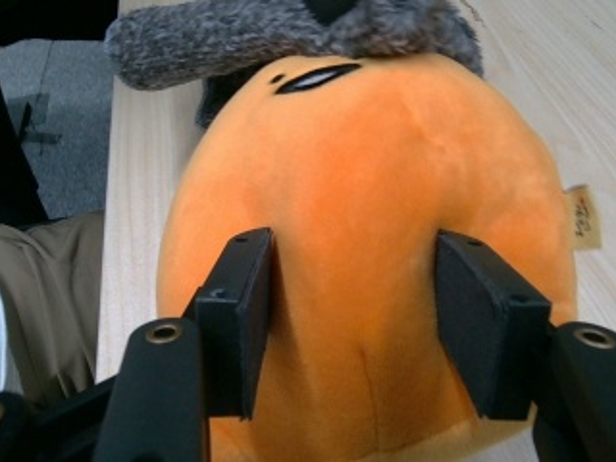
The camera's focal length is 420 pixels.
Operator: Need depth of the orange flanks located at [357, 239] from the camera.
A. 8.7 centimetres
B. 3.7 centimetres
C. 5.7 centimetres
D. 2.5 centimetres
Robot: A
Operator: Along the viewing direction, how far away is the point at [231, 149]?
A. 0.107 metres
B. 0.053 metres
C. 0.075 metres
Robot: A
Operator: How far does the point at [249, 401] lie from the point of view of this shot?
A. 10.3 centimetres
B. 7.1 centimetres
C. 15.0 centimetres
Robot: B
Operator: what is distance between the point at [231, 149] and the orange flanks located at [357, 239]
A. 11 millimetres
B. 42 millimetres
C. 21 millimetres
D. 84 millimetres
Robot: B
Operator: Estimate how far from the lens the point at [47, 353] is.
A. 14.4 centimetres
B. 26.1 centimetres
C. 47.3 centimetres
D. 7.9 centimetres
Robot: B
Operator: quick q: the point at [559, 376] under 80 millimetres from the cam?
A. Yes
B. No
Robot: A
